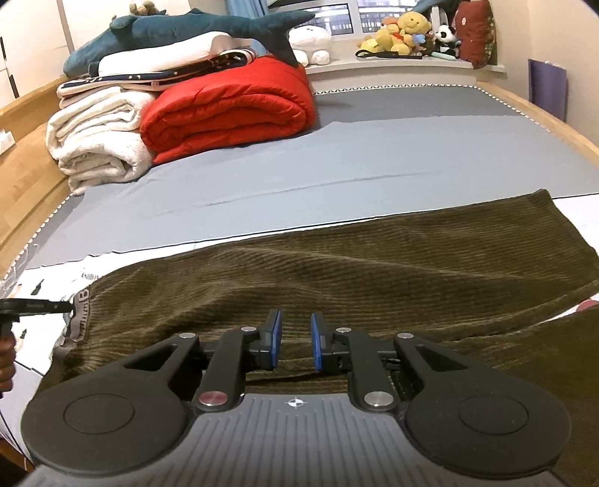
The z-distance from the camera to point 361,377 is 2.6 inches.
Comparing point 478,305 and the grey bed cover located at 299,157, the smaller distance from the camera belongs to point 478,305.
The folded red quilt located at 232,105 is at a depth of 28.5 inches.
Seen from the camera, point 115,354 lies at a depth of 11.9 inches.
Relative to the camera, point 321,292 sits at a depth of 13.3 inches.
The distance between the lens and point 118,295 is 16.3 inches.
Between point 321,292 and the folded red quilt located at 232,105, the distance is 25.6 inches.
